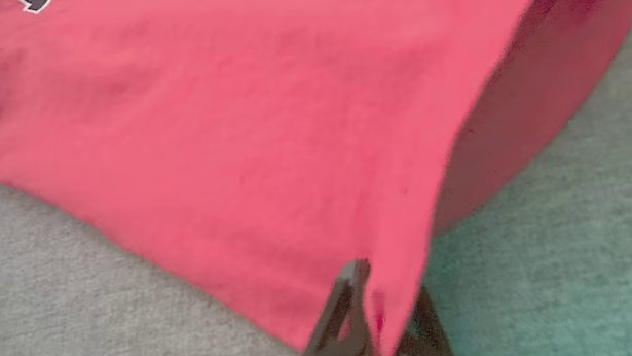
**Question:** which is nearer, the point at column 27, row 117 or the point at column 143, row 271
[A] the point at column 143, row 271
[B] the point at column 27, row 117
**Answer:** [A] the point at column 143, row 271

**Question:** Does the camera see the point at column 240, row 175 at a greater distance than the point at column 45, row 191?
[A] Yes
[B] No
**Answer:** [B] No

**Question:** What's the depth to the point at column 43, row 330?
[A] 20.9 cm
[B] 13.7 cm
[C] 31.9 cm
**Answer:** [B] 13.7 cm

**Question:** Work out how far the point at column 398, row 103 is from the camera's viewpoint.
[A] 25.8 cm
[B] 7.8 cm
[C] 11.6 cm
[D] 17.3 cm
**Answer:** [C] 11.6 cm

